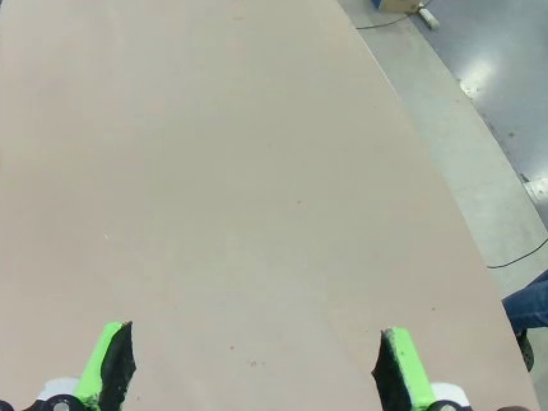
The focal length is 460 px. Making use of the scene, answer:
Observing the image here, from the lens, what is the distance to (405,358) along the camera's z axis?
108 mm

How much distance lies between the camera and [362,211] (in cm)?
54.6

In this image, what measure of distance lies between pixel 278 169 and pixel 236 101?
12.4cm

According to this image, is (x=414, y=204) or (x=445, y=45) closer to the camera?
(x=414, y=204)

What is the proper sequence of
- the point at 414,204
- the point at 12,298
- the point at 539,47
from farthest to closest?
the point at 539,47
the point at 414,204
the point at 12,298

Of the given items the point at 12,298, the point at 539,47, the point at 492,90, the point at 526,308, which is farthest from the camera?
the point at 539,47

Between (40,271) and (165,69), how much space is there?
0.337m

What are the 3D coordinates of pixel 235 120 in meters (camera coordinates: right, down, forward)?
(-0.050, -0.112, 0.592)

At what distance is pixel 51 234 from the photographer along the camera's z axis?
0.469 m

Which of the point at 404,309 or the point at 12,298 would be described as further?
the point at 404,309

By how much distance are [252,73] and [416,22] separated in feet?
6.884

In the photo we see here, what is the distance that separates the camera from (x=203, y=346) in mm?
436

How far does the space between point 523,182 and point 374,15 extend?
119.4 cm

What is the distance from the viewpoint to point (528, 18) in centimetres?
269.2

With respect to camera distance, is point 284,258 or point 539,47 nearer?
point 284,258

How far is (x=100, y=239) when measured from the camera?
1.563ft

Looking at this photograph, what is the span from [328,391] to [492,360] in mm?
201

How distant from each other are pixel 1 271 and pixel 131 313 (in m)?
0.158

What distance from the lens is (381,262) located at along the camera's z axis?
51.3cm

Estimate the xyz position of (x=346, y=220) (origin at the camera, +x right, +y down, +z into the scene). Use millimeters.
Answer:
(85, 18, 535)

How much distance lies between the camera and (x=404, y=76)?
6.833 ft

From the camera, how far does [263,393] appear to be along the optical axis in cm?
41.9

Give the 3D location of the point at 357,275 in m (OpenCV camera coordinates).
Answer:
(0.093, 0.078, 0.501)
